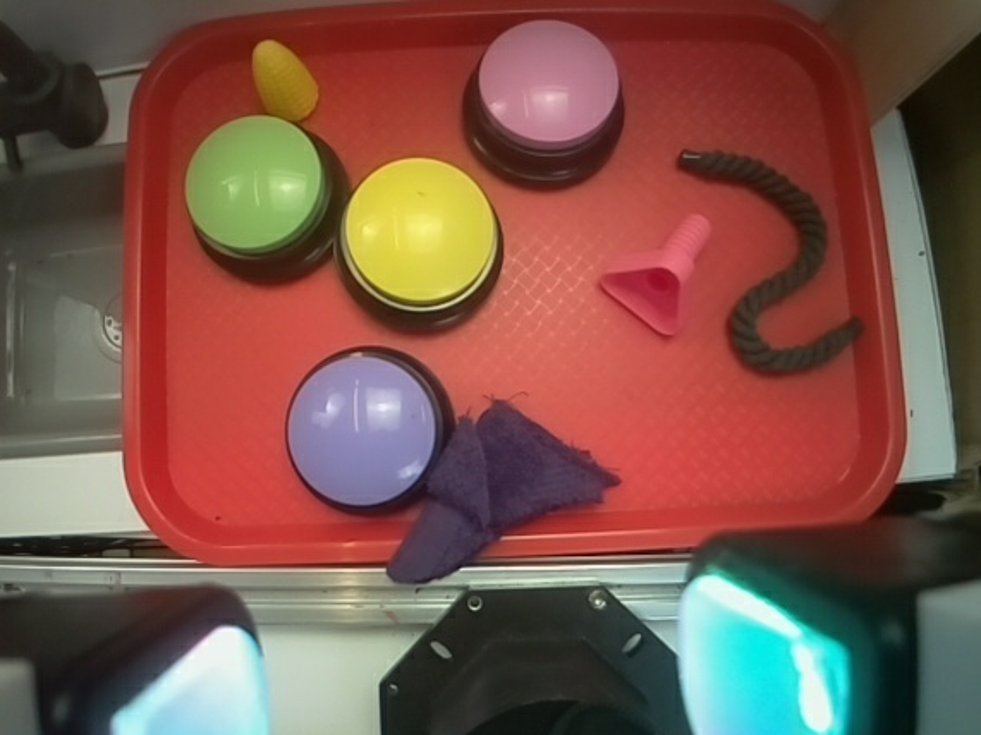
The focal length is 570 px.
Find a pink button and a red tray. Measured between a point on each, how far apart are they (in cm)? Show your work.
Pink button: at (547, 93), depth ≈ 27.5 cm
Red tray: at (698, 462), depth ≈ 29.5 cm
Offset across the image ≈ 20.1 cm
Depth offset = 29.5 - 27.5 = 2.0 cm
Straight-line distance = √(offset across the image² + depth offset²) = √(20.1² + 2.0²) = 20.2 cm
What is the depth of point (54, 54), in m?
0.295
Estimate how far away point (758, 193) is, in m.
0.306
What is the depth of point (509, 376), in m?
0.297
